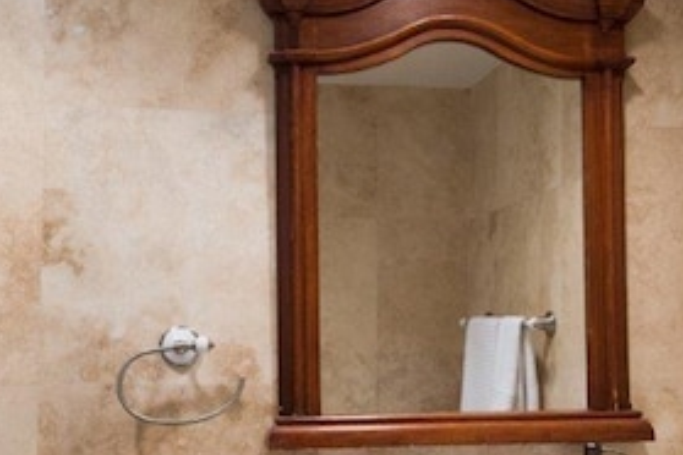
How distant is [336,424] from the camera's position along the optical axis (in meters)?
1.42

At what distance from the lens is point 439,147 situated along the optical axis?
4.92 ft

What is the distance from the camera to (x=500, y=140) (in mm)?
1541

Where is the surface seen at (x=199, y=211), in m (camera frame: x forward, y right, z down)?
(1.48, -0.26, -0.03)

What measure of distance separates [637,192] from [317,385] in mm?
729

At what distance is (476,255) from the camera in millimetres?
1487

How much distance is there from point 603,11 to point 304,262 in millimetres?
738

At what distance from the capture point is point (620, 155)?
160 centimetres

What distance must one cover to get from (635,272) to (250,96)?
2.64 ft

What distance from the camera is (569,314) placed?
5.06 ft

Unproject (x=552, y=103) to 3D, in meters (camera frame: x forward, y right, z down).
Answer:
(1.59, 0.39, -0.23)

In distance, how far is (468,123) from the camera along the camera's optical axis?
1.53 meters

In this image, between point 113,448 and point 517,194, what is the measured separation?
0.87m

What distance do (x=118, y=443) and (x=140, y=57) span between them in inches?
27.6

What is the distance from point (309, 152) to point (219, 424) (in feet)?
1.70

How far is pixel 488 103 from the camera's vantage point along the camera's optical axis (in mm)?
1559

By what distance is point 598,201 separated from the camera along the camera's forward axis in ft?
5.16

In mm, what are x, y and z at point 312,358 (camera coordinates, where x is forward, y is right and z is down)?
(1441, -54, 237)
